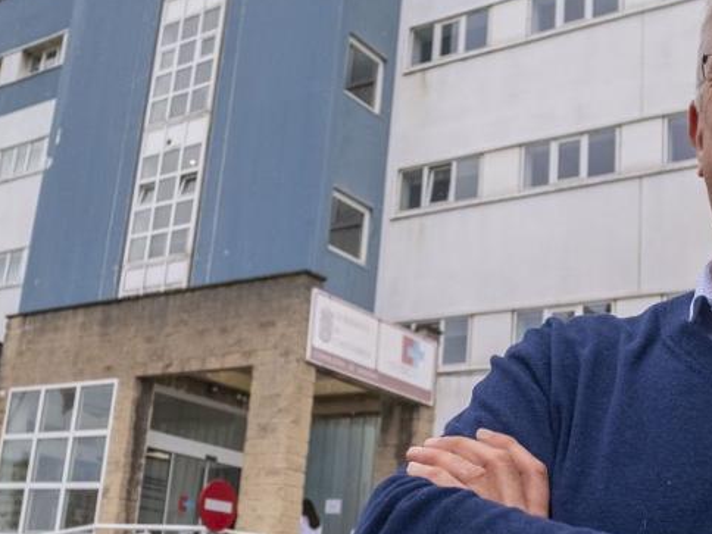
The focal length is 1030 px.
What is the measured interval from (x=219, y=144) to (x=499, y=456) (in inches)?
776

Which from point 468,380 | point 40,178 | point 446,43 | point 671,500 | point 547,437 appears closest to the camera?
point 671,500

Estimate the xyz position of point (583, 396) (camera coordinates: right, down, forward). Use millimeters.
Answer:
(406, 231, 1807)

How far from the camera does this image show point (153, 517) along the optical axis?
64.4 feet

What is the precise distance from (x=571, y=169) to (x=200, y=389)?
27.6 feet

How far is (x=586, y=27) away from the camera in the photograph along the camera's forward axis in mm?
19869

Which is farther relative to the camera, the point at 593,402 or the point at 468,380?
the point at 468,380

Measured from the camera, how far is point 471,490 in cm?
168

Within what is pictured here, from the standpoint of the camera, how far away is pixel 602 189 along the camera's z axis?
18.4 meters

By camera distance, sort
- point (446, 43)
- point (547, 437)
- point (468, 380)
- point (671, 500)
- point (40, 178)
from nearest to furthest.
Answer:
point (671, 500), point (547, 437), point (468, 380), point (446, 43), point (40, 178)

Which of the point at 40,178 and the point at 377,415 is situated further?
the point at 40,178

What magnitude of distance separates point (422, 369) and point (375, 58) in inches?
277

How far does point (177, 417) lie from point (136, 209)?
4587mm

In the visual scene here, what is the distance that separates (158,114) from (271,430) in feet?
29.2

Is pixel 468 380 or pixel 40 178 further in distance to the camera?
pixel 40 178

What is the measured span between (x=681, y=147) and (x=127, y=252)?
11266 millimetres

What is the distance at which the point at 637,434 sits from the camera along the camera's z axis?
164 centimetres

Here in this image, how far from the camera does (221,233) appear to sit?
20.2m

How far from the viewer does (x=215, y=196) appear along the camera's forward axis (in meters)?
20.6

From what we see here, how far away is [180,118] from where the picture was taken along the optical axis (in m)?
21.9

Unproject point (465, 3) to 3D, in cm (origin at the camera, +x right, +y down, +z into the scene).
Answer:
(234, -553, 2188)

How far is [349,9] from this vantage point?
20.9 metres

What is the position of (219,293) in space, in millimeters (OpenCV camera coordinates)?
(-2364, 480, 18253)
